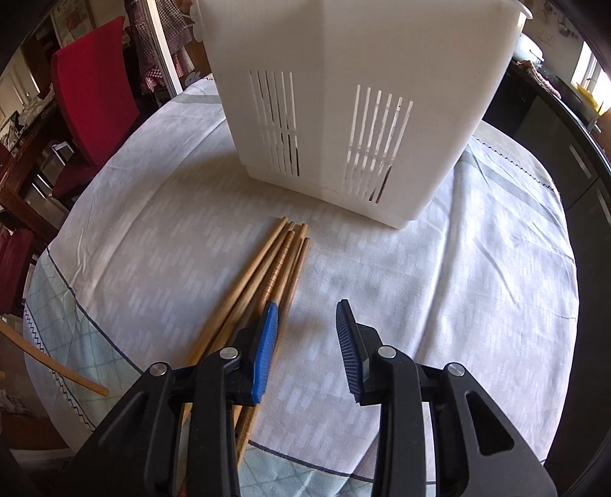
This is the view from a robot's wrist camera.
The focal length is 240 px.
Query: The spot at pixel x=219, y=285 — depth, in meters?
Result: 0.143m
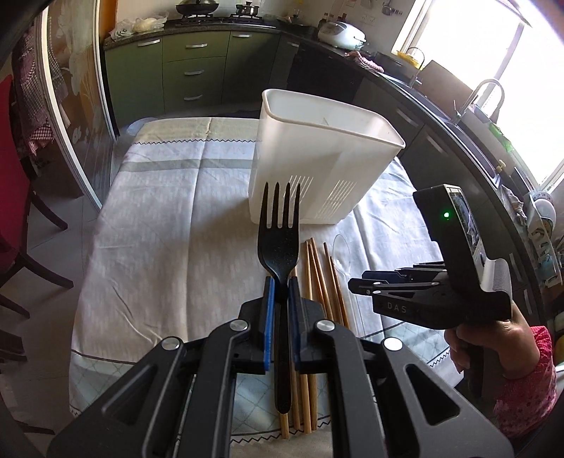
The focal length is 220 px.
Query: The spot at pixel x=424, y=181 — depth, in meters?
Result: 0.778m
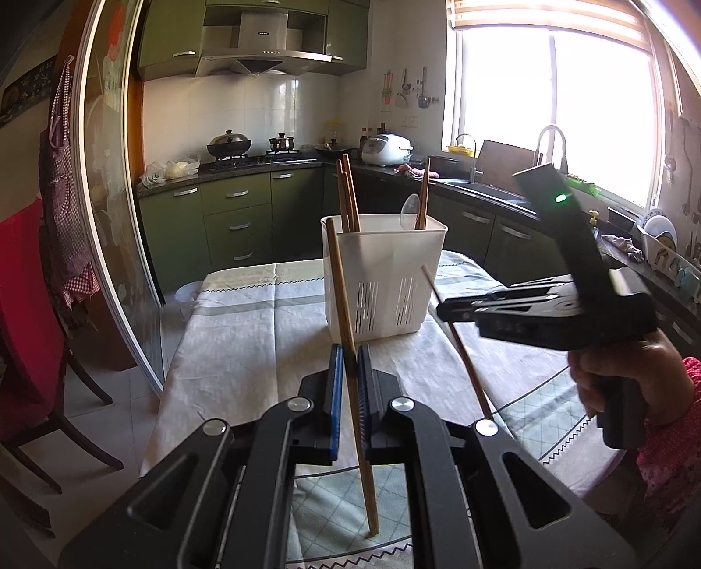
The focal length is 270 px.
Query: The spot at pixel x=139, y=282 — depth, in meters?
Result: 1.063m
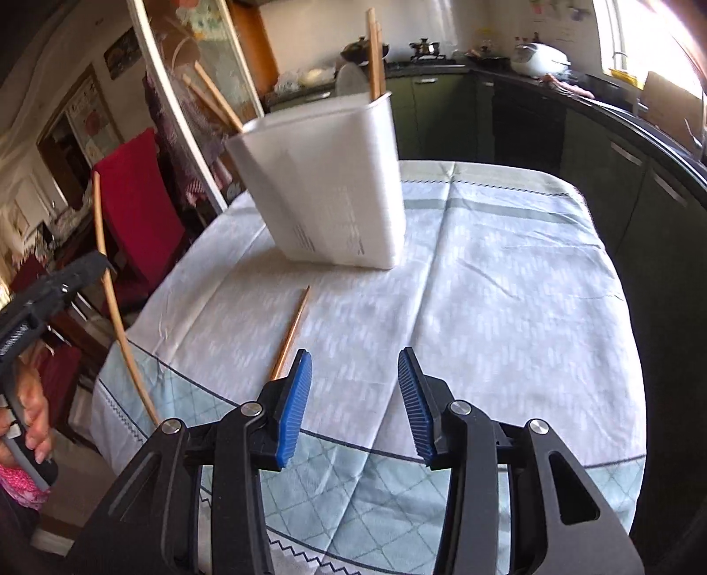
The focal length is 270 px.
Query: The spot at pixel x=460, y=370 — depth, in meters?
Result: 0.183m
